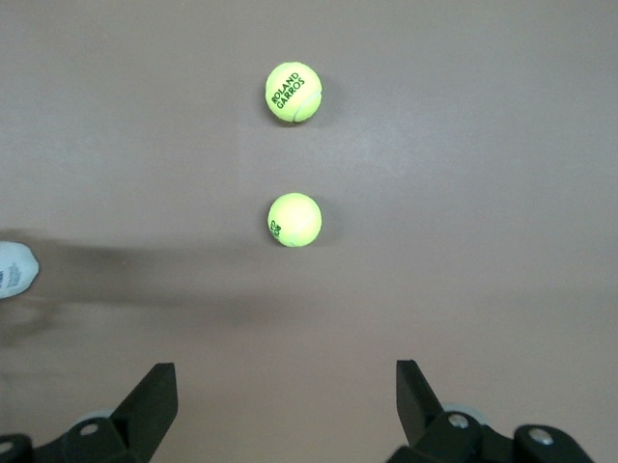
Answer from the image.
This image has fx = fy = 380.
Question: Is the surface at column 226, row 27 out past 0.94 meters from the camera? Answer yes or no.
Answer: no

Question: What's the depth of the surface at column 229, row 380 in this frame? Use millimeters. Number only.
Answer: 524

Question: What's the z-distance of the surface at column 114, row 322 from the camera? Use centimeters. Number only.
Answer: 51.1

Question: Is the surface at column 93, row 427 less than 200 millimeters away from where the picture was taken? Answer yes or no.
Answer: yes

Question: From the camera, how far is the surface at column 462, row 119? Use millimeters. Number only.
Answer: 496

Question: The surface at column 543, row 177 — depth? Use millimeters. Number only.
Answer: 507

